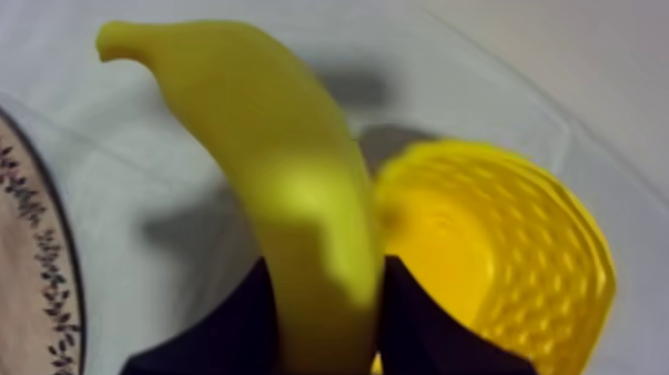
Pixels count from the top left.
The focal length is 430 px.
does the point at (160, 173) sit closer to the lens than the point at (519, 175) does
(Y/N)
N
Say the depth of the point at (192, 17).
Approximately 26.7 centimetres.
Who's farther from the camera here, the point at (589, 62) or the point at (92, 38)?
The point at (589, 62) is the farther one.
Please estimate how far the point at (92, 38) lies from the point at (18, 325).
They're about 20.2 centimetres apart.
Determine the distance from the point at (589, 62) to the point at (57, 138).
Roughly 45.4 centimetres.
please estimate depth for the point at (18, 325)
The camera is 22.3 centimetres from the point at (18, 325).
